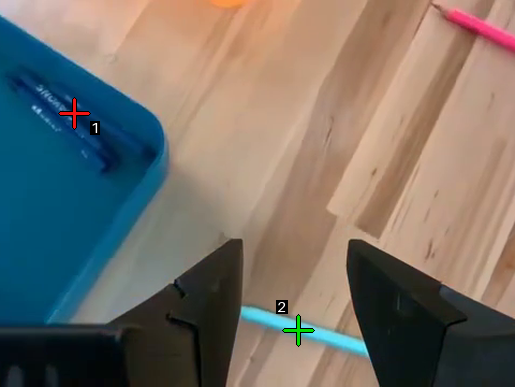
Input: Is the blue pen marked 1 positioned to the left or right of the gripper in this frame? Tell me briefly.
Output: My answer: left.
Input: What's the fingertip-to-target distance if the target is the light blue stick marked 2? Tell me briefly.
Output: Around 5.7 inches to the light blue stick marked 2.
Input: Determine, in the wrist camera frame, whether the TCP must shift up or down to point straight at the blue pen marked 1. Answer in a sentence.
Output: Go up.
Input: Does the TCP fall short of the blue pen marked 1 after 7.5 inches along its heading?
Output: No.
